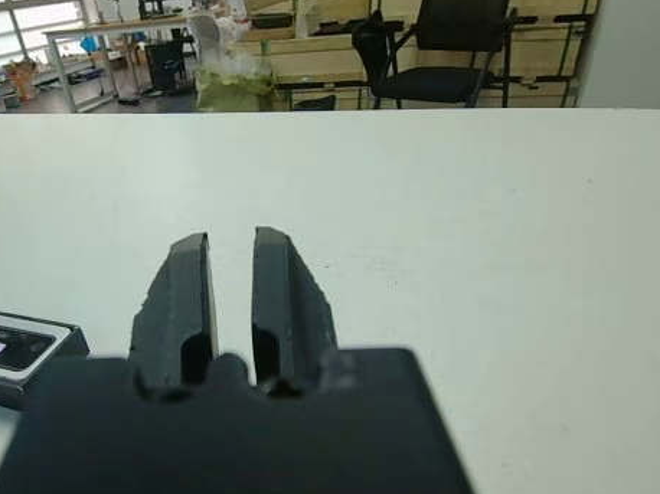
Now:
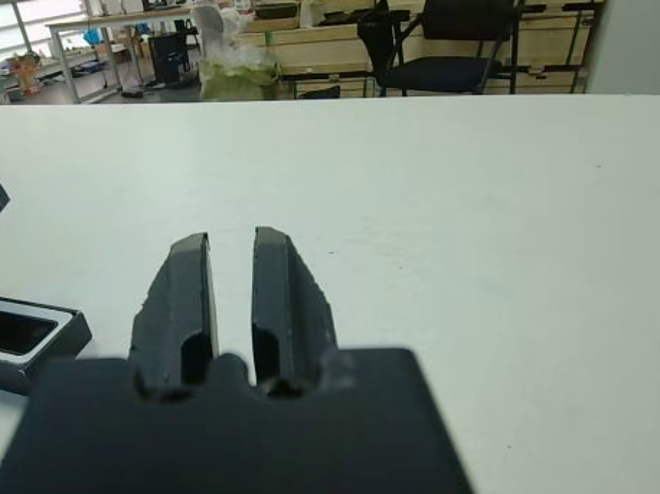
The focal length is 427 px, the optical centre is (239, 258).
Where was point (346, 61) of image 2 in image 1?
[341, 70]
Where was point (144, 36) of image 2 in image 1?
[141, 44]
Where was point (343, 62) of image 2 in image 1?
[338, 72]
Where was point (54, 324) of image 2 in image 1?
[51, 339]
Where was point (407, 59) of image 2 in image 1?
[401, 69]
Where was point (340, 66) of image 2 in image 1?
[335, 76]
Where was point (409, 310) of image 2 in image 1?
[405, 325]
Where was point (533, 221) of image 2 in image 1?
[526, 235]
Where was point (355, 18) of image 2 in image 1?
[349, 28]
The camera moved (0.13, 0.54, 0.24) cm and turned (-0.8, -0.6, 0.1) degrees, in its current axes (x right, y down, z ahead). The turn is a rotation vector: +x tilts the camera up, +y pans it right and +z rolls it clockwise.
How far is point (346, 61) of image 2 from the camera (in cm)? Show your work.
Match in image 1: (341, 70)
Lens distortion: small
With the camera's turn undone = (341, 70) rotated by (0.8, 0.6, -0.1) degrees = (346, 62)
Disparity in y = 62 - 61 = 1 px, too small to triangulate
Depth ≈ 245.7 cm
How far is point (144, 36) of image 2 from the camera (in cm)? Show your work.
Match in image 1: (141, 44)
Lens distortion: small
With the camera's turn undone = (141, 44) rotated by (0.8, 0.6, -0.1) degrees = (145, 37)
Disparity in x = 145 - 144 = 1 px, too small to triangulate
Depth ≈ 390.7 cm
